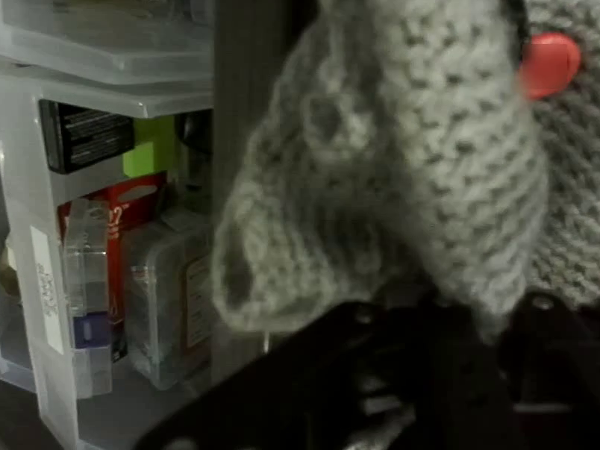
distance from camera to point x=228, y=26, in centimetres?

about 13.5 centimetres

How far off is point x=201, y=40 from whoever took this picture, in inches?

about 12.6 inches

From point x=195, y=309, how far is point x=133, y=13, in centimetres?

about 22.2 centimetres

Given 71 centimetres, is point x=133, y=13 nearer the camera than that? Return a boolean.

true

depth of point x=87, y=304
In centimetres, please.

about 36.0 centimetres

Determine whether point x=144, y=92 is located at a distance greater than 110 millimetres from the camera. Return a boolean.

true

